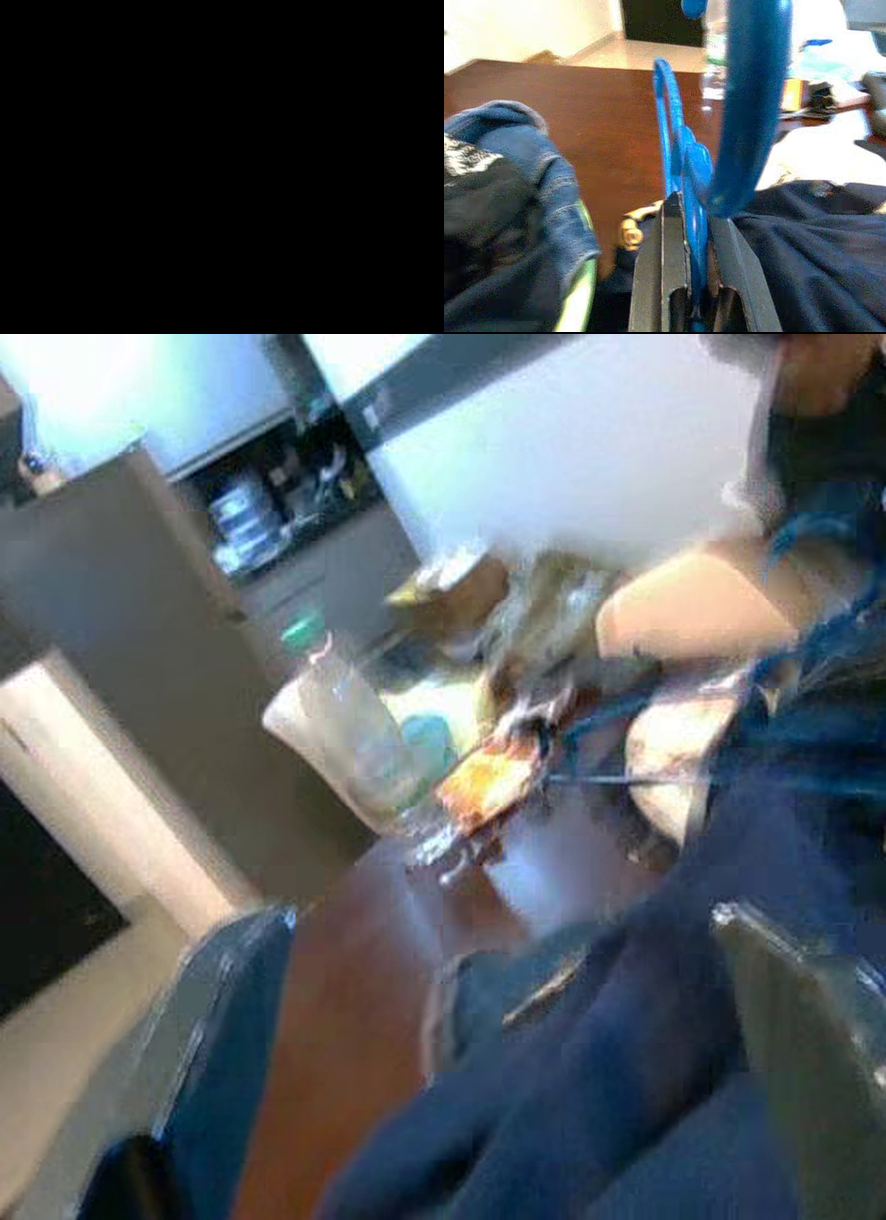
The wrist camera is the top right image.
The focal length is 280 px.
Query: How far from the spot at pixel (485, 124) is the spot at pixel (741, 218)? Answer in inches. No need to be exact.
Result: Approximately 9 in.
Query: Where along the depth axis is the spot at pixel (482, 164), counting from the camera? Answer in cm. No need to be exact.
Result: Approximately 21 cm.
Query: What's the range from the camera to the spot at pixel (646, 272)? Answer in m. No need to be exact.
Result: Approximately 0.07 m.
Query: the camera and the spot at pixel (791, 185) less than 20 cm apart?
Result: Nope.
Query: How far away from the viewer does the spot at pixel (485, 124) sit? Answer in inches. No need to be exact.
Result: Approximately 10 in.
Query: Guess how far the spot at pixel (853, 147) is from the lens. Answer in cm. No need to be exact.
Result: Approximately 28 cm.
